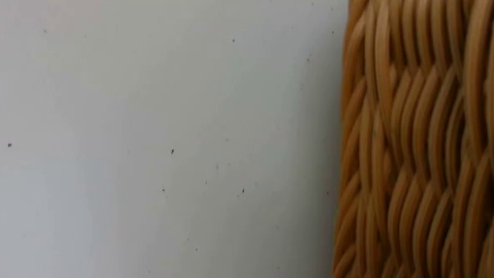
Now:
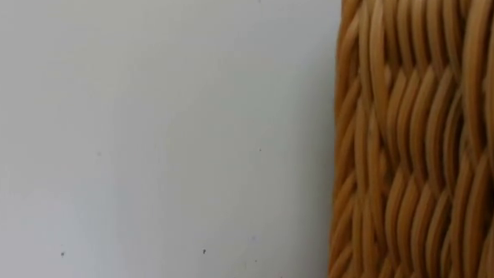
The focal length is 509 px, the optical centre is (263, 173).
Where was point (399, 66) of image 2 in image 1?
moved
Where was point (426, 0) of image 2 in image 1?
moved
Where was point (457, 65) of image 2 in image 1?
moved
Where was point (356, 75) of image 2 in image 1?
moved
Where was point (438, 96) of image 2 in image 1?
moved
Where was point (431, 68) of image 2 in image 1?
moved
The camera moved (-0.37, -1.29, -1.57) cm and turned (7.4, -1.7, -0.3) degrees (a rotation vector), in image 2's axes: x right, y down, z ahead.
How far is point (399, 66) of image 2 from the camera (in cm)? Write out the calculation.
Same point in image 1: it moved, so can't triangulate
Estimated depth ≈ 12.9 cm
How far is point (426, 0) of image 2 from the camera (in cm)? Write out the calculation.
Same point in image 1: it moved, so can't triangulate
Estimated depth ≈ 11.9 cm
